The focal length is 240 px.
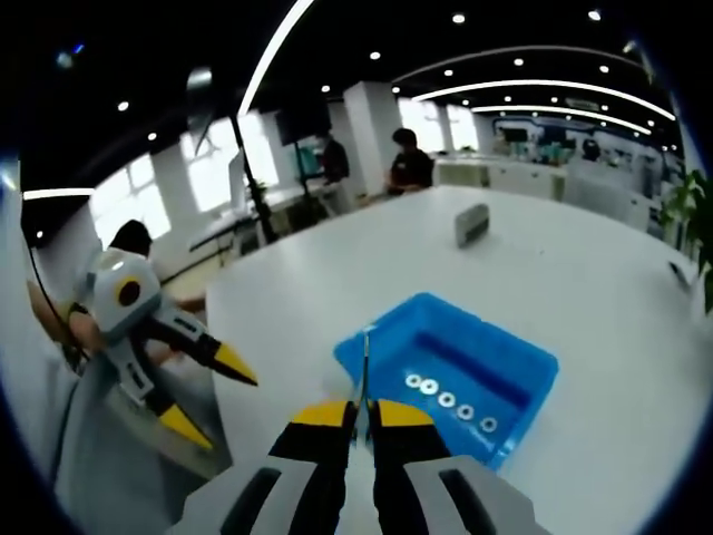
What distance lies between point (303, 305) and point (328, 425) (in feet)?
1.038

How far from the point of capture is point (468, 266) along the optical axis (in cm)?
38.7

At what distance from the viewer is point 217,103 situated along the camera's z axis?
1.528 ft

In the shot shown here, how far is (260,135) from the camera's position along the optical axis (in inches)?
126.22

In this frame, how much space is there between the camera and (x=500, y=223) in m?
0.535

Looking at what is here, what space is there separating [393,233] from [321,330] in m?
0.360

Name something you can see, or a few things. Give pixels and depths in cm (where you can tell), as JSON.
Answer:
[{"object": "tweezers", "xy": [365, 365]}, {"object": "washers", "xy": [446, 399], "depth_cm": 19.1}]

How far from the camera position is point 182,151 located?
2581mm

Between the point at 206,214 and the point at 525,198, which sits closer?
the point at 525,198

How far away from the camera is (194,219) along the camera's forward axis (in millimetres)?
3137

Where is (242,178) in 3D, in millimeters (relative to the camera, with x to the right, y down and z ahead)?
(-413, -370, 704)

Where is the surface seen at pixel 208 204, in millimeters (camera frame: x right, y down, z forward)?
(-2488, -1313, 3187)

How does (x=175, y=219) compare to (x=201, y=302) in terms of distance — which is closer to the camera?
(x=201, y=302)

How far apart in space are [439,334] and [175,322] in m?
0.276

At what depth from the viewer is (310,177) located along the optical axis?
1800 mm

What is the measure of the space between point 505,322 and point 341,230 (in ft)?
1.784

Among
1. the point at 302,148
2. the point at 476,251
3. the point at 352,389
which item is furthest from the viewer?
the point at 302,148

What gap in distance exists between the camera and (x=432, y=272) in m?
0.393
